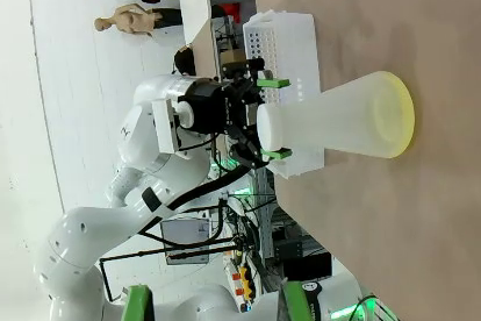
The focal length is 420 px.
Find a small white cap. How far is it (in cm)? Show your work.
Location: (268, 113)
Opposite edges: (270, 104), (270, 150)
Apparent size = 150 - 104 = 46 px
Physical size ≈ 5.8 cm
Distance from the camera = focal length · physical size / apparent size = 420 · 5.8 / 46 = 53.0 cm
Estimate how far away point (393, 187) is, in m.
0.501
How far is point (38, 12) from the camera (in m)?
3.920
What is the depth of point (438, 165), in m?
0.398
